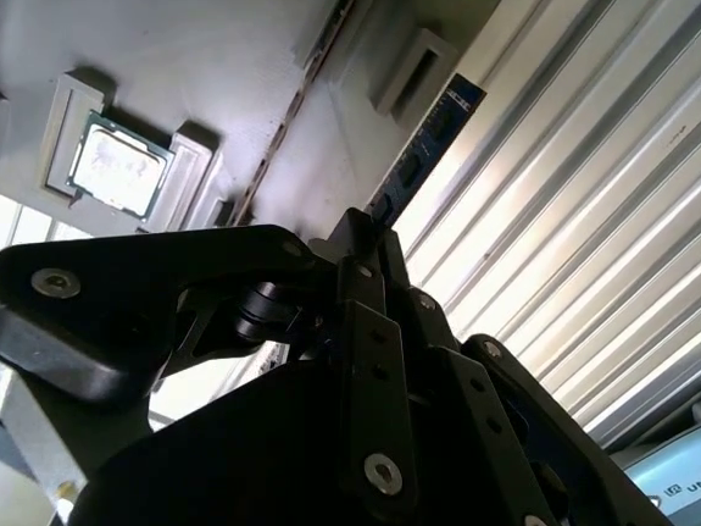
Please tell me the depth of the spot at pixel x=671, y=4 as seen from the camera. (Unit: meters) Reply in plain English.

Along the camera's viewing axis, the spot at pixel x=671, y=4 is 0.195 m out.

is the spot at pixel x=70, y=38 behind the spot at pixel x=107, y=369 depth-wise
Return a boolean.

true

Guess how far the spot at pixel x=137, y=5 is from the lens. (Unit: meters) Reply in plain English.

The spot at pixel x=137, y=5 sits 0.184 m from the camera.

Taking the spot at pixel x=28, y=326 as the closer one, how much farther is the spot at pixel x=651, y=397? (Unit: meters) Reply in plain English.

The depth gap between the spot at pixel x=28, y=326 and the farther spot at pixel x=651, y=397 is 0.240 m.

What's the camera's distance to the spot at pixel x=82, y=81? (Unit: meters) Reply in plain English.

The spot at pixel x=82, y=81 is at a depth of 0.188 m.

